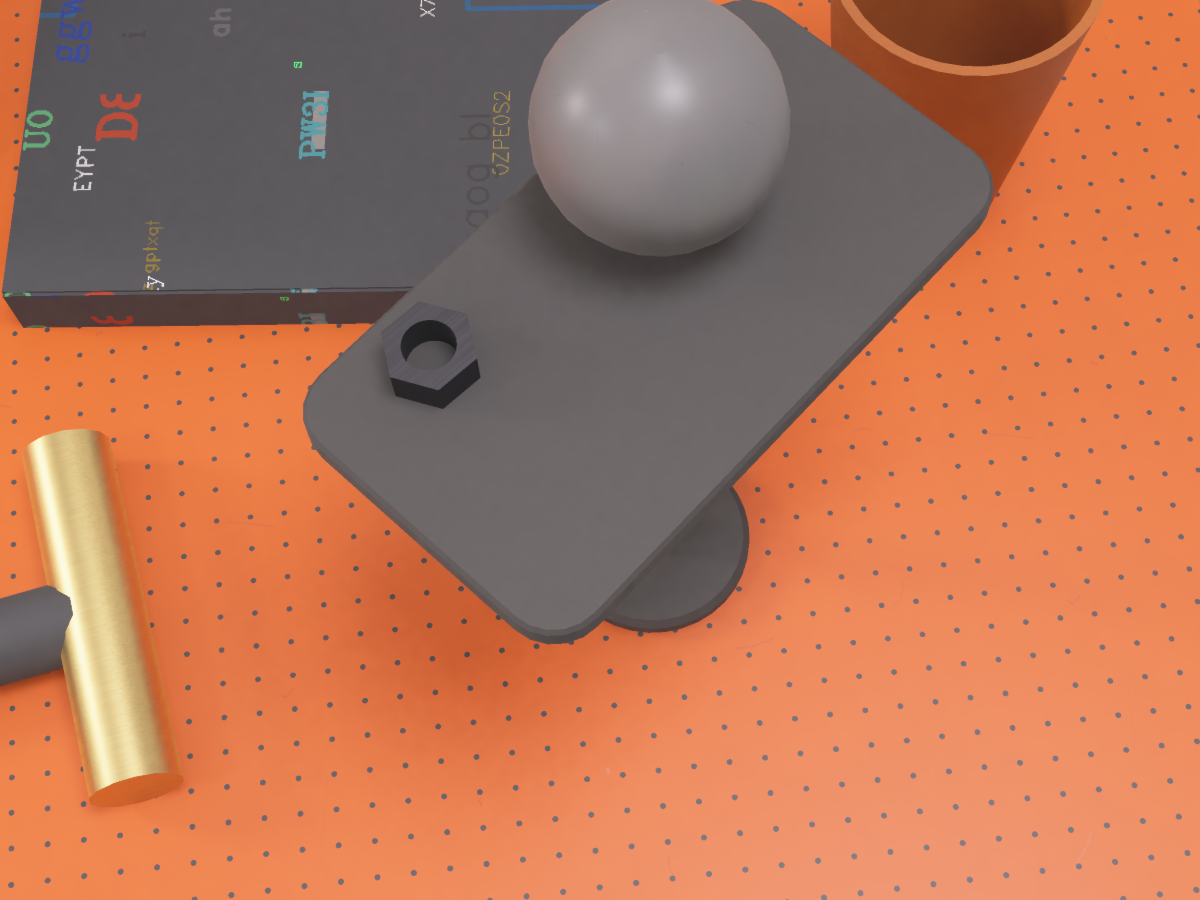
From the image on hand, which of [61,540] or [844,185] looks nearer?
[844,185]

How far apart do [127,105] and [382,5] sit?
0.090m

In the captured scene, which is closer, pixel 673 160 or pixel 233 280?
pixel 673 160

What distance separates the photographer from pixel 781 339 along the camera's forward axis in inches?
16.40

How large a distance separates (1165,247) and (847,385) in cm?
11.6

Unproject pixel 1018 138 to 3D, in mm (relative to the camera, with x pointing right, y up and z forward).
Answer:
(123, 92, 552)

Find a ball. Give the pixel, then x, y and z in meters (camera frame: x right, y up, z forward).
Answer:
(659, 125), at (0.012, 0.066, 0.378)

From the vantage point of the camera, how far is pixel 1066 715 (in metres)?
0.548

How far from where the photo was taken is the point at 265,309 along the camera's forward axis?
23.37 inches

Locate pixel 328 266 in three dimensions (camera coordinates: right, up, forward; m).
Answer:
(-0.085, 0.057, 0.585)

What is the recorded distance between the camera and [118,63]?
2.024 ft

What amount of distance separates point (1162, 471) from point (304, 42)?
309 millimetres

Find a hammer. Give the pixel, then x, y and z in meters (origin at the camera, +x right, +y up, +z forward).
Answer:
[92,621], at (-0.146, -0.049, 0.537)

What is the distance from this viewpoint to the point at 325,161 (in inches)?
23.64

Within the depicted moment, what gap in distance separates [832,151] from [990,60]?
0.179 meters

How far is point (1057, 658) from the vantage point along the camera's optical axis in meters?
0.555

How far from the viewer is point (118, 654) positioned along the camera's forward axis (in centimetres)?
53.4

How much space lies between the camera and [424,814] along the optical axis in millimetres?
540
